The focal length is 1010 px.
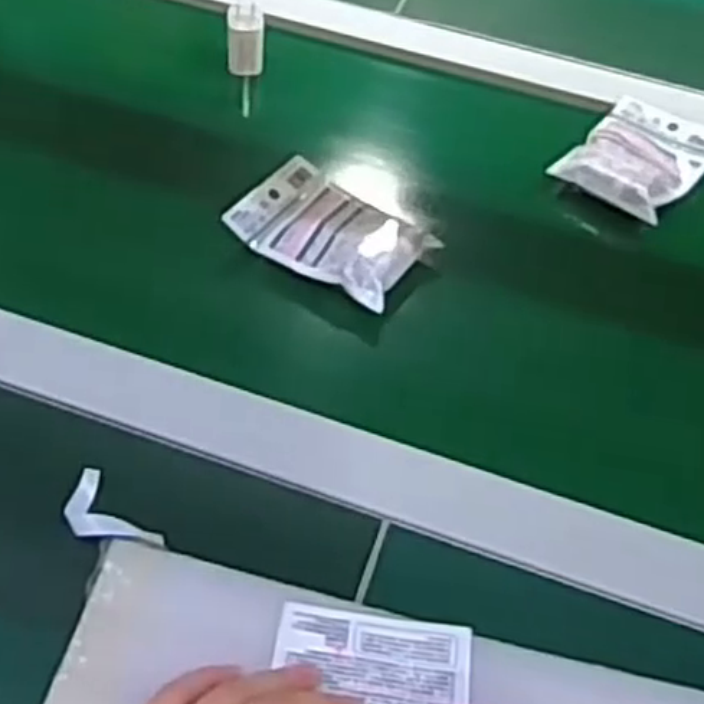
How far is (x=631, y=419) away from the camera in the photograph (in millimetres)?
775

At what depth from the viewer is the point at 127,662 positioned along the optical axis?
20.46 inches

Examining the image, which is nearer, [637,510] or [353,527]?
[353,527]

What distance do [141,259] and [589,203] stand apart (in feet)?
1.244

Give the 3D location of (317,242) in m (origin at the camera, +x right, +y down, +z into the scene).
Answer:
(-0.024, -0.079, 0.709)

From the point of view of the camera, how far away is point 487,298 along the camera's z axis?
0.837 m

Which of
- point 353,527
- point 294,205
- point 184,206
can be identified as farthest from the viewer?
point 184,206

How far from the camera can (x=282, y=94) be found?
39.60 inches

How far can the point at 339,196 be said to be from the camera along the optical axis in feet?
2.409

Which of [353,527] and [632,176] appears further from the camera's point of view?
[632,176]

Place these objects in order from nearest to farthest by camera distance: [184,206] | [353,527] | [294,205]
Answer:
[353,527] < [294,205] < [184,206]

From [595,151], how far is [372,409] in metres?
0.283

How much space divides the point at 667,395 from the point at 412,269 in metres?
0.213

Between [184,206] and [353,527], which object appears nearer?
[353,527]

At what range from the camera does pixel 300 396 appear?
891 mm

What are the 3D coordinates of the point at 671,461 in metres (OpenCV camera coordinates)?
(0.232, 0.076, 0.754)

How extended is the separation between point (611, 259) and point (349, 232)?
9.08 inches

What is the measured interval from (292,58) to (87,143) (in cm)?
25.4

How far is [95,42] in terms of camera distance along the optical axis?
132.2 centimetres

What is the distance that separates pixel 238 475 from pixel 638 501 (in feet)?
1.086

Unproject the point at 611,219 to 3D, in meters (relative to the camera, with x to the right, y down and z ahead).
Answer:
(0.206, -0.107, 0.800)

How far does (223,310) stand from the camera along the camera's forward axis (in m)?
0.876

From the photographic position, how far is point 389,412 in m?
0.868
